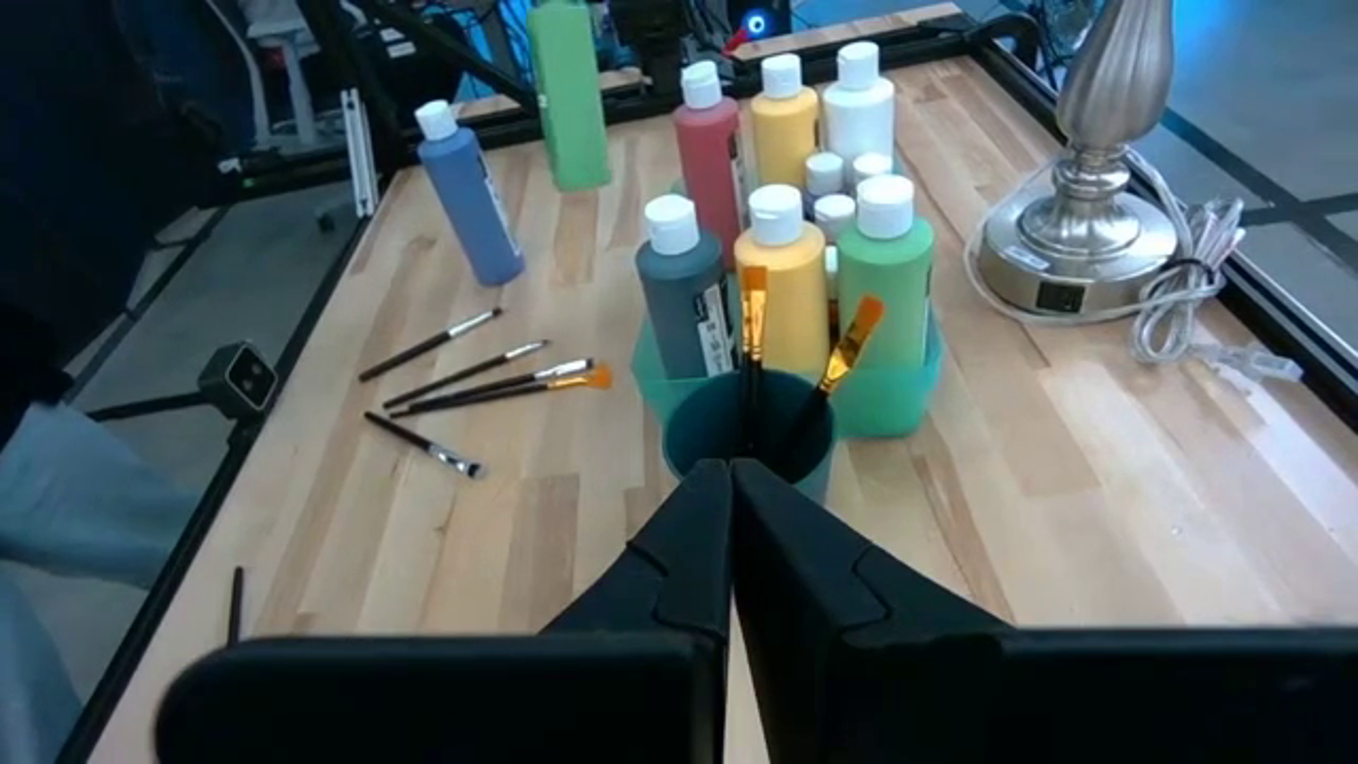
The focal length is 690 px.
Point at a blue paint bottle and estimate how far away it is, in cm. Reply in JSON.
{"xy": [450, 149], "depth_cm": 55.6}
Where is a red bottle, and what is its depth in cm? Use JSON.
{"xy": [709, 113], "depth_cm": 50.0}
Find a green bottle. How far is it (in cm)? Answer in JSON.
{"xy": [888, 236], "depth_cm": 34.7}
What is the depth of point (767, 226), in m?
0.355
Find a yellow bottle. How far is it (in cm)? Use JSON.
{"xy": [786, 107], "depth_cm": 48.8}
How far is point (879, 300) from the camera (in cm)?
35.5
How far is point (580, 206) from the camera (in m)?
0.725
